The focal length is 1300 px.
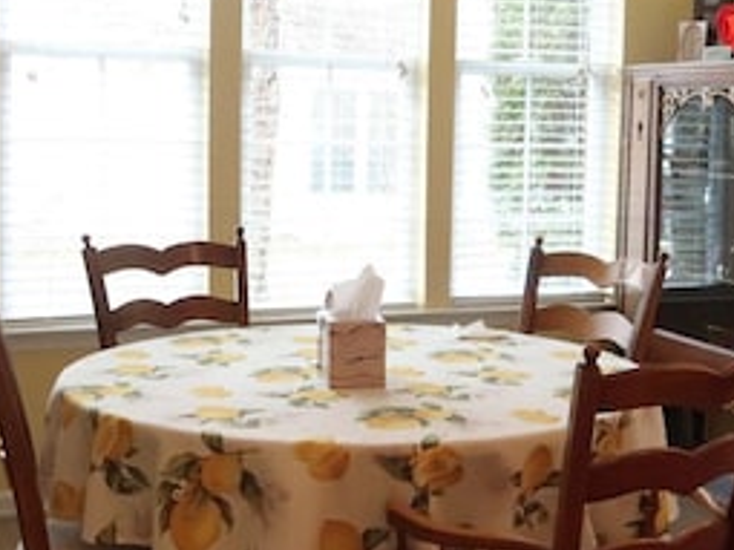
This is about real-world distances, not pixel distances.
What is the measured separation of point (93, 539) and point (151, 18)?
2.33 meters

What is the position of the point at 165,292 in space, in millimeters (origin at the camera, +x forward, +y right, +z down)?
(4386, -670, 56)

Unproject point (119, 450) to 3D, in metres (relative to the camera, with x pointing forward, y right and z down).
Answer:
(2.31, -0.43, 0.31)

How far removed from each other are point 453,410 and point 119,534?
2.08 feet

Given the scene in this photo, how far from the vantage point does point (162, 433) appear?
88.9 inches

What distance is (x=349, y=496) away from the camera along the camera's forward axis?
85.5 inches

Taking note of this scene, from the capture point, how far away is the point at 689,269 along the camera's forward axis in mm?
4439

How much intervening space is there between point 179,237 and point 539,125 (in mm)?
1424

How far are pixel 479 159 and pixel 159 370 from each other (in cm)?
228

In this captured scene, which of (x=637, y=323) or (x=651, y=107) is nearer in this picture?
(x=637, y=323)

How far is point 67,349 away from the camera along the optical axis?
4260mm

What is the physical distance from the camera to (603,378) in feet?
6.07

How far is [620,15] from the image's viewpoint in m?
4.84

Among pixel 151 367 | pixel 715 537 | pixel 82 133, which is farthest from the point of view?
pixel 82 133

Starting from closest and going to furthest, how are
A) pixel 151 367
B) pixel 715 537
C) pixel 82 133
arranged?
pixel 715 537, pixel 151 367, pixel 82 133

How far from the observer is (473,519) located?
2.22 meters

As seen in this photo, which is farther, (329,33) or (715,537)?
(329,33)

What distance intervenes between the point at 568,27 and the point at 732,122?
0.90m

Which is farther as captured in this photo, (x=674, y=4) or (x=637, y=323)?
(x=674, y=4)

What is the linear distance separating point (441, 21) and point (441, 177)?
55cm

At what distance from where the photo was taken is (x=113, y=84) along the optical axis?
4.25 meters

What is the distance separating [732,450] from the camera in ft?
6.60

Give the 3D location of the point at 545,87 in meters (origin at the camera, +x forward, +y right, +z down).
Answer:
(4.84, 0.67, -0.70)
